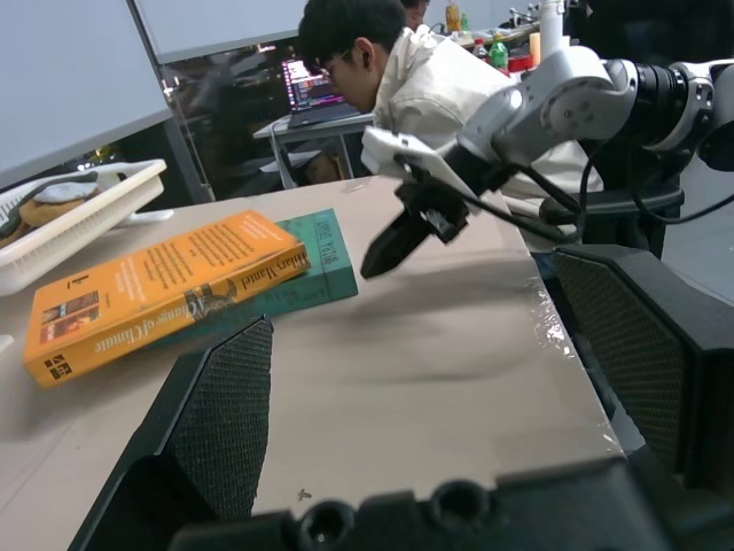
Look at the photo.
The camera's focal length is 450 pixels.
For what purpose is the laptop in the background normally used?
Computing tasks

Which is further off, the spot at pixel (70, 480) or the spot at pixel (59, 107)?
The spot at pixel (59, 107) is farther.

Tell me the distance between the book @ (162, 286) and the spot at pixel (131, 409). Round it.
Around 10 cm, point to point.

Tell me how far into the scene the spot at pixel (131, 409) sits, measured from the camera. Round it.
32 cm or so.

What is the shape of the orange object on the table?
It is a rectangular block shape with flat faces.

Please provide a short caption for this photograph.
A robotic arm reaches over a table beside two stacked books while a person sits in the background.

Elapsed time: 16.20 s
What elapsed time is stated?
16.20 s

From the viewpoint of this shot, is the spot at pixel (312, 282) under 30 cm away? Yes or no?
no

